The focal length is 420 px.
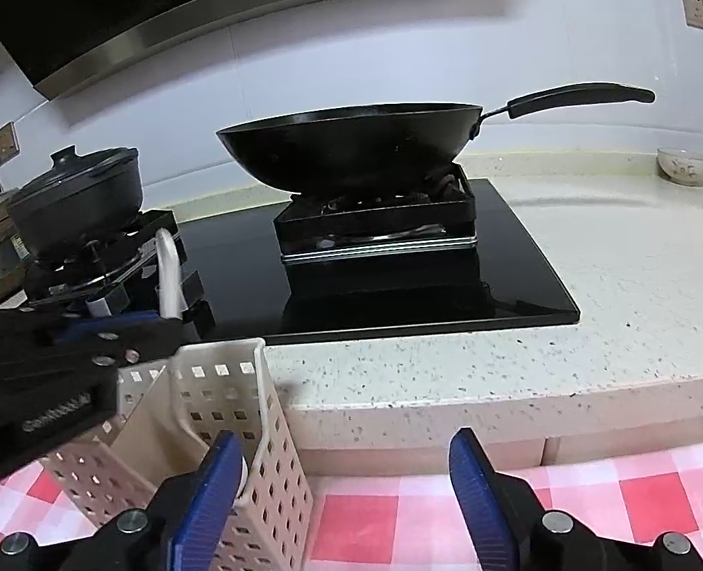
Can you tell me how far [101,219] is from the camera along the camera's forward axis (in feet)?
1.730

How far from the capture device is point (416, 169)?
40.5 centimetres

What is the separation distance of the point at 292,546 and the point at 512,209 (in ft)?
1.569

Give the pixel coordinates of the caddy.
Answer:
(242, 431)

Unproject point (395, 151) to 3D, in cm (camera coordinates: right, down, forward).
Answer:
(4.0, -12.2, 37.1)

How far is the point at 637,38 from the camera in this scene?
570 mm

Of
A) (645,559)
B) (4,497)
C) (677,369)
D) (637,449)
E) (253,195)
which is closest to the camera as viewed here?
(645,559)

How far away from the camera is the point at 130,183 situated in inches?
22.21

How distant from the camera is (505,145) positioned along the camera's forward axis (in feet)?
2.367

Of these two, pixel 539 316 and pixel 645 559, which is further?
pixel 539 316

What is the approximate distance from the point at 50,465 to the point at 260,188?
27.09 inches

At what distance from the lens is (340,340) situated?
0.316m

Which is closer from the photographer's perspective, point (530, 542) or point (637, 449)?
point (530, 542)

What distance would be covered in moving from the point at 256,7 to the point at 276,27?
0.083 m

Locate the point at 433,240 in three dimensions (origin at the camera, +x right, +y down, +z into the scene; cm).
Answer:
(8.2, -4.6, 42.5)

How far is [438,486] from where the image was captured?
28.4 cm

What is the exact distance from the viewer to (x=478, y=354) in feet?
0.876

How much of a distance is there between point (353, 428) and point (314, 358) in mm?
65

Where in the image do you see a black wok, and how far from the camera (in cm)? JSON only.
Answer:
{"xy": [352, 146], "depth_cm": 36.0}
